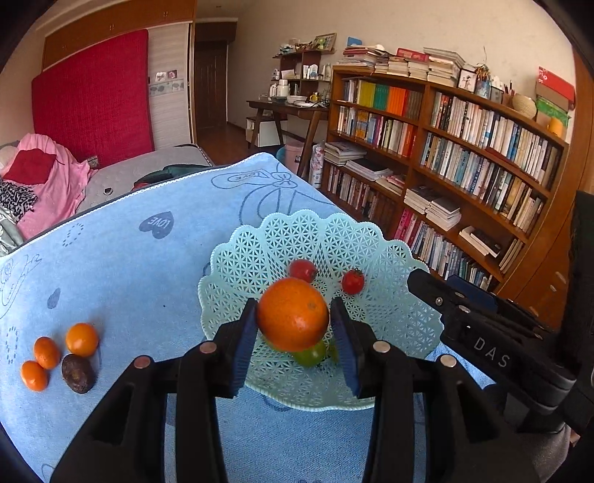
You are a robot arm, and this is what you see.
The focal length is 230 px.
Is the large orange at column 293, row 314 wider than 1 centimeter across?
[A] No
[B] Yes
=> [B] Yes
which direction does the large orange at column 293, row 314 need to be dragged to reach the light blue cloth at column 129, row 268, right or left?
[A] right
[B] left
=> [B] left
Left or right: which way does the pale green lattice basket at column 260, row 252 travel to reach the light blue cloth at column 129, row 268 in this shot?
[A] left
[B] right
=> [A] left
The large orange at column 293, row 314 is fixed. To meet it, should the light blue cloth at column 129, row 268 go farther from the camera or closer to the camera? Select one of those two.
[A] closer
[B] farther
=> [A] closer
